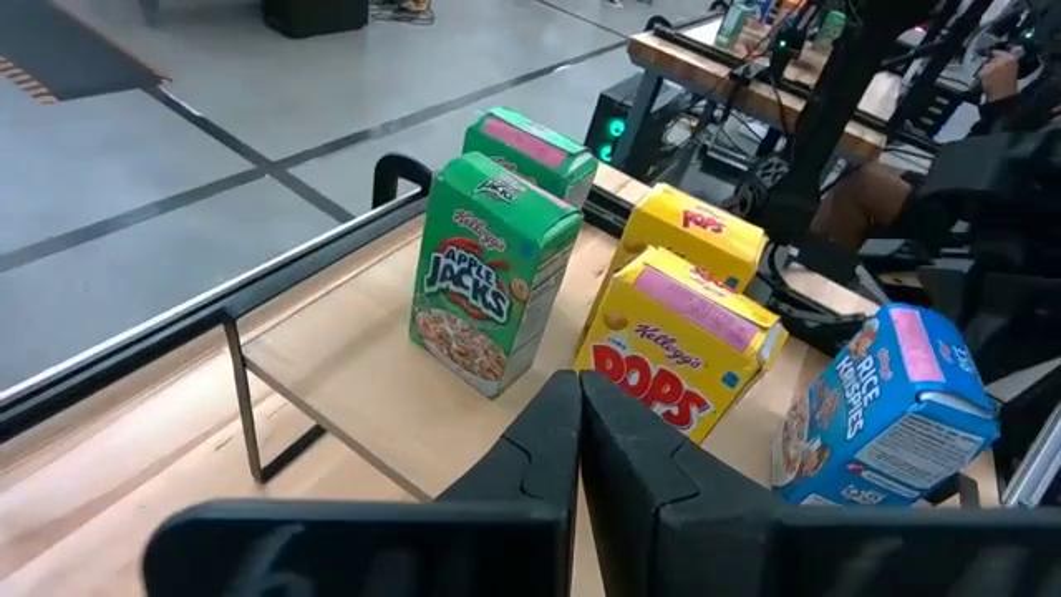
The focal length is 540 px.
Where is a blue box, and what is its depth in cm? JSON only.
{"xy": [889, 423], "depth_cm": 24.7}
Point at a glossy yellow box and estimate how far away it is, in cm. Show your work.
Pixel: (683, 340)
Opposite edges: (604, 296), (746, 385)
Span in the image = √((746 − 604)² + (385 − 296)²) = 168 px
Physical span ≈ 7.3 cm
Distance = focal length × physical span / span in the image = 540 × 7.3 / 168 = 23.5 cm
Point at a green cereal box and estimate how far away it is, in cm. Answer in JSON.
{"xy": [499, 226], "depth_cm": 26.3}
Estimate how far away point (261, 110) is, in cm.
261.6
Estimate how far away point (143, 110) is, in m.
2.376
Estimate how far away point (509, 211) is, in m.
0.262
